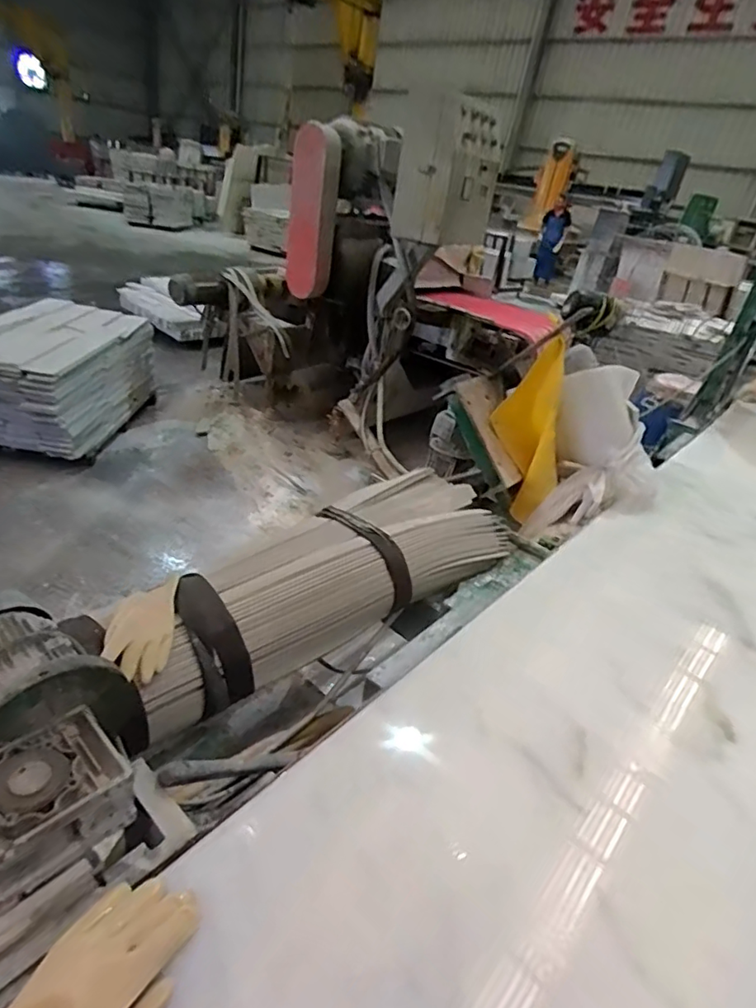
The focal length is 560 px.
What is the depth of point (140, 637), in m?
0.944
